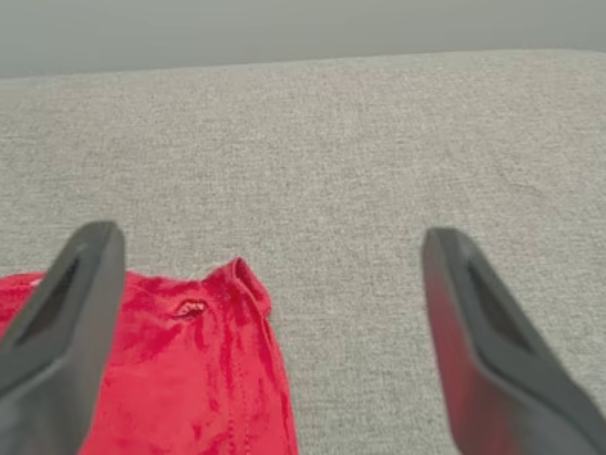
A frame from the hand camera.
1. The spot at [267, 414] — depth in inches?
9.5 inches.
2. How long would a straight line from the spot at [270, 46] to the spot at [429, 400] be in inches?
Somewhere around 17.0 inches.
3. how far away is the spot at [317, 95] from the camera in this shot
Give it in inches.
Maybe 16.0 inches.
4. does the camera sit more than 20 inches from the spot at [276, 229]
No.
5. Which one is less deep in the scene, the spot at [322, 297] or the spot at [270, 46]?
It looks like the spot at [322, 297] is nearer.
6. Of the spot at [265, 129] and the spot at [429, 400], which one is farther from the camera?
Farther: the spot at [265, 129]
